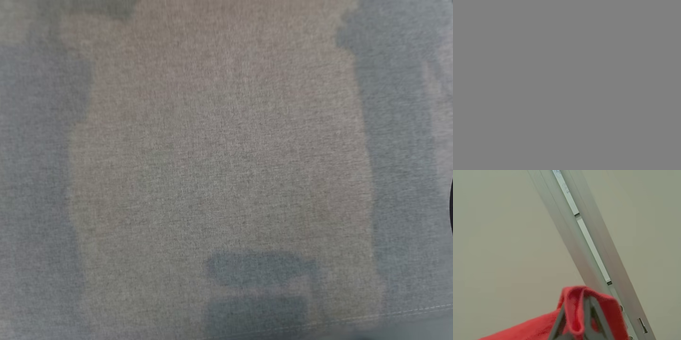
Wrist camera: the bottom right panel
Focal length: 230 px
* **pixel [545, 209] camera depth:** 17.7 in
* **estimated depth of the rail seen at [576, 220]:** 17.5 in
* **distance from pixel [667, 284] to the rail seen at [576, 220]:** 8.1 in
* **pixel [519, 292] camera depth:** 18.9 in
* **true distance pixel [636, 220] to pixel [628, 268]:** 3.4 in
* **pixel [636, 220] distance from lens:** 16.8 in
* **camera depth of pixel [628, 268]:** 17.3 in
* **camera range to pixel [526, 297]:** 18.8 in
